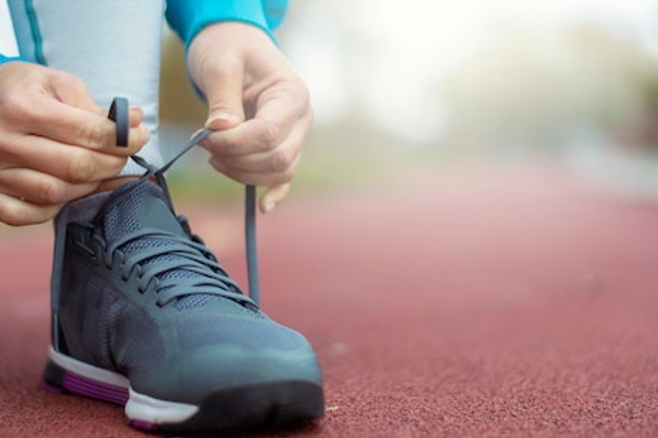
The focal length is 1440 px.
width of the sneaker @ column 169, row 324 in scene:
110 millimeters
the sneaker @ column 169, row 324 → the shoe sole @ column 185, row 414 length:
64 millimeters
lens-to-shoe sole distance:
818 millimeters
